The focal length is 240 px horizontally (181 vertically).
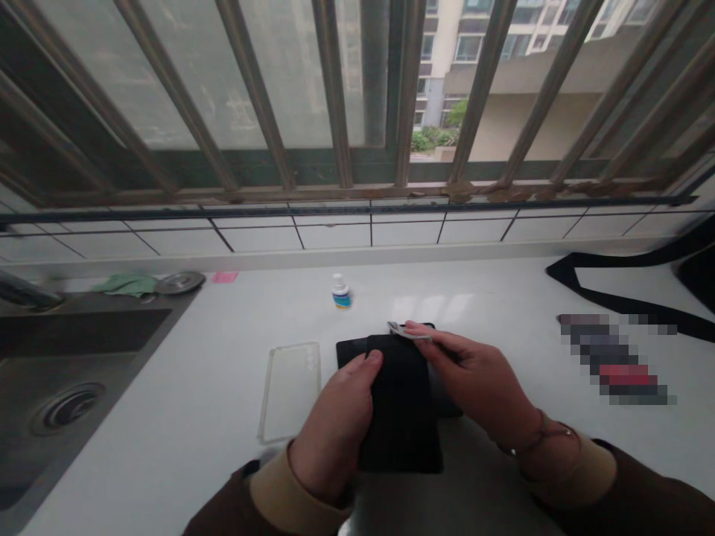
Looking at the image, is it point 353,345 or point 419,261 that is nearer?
point 353,345

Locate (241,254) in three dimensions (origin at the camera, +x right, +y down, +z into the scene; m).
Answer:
(-0.244, -0.038, 0.533)

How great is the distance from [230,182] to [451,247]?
1.529 ft

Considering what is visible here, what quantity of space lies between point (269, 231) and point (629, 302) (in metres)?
0.712

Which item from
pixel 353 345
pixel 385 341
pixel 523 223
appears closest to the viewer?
pixel 385 341

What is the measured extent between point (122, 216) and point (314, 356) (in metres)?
0.474

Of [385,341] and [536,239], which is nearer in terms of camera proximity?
[385,341]

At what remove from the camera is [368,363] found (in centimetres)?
27.1

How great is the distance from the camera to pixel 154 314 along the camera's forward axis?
0.465 metres

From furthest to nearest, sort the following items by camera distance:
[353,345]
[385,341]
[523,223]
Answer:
[523,223] > [353,345] > [385,341]

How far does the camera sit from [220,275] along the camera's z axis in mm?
541

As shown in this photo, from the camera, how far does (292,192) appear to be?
1.442 feet

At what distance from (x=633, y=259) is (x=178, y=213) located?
1.001 meters

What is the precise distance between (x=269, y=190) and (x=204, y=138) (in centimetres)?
11.9

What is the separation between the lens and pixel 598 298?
0.425 m

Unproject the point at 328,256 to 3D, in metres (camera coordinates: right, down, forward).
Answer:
(-0.061, -0.033, 0.536)

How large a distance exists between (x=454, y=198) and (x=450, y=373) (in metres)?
0.385

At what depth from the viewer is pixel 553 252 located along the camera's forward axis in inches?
20.95

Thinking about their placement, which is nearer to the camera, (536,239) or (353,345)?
(353,345)

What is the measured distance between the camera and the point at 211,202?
44.6 cm

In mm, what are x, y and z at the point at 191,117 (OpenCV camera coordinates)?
(-229, -280, 356)

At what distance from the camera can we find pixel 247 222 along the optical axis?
0.472 meters

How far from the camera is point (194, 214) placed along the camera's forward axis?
18.00 inches
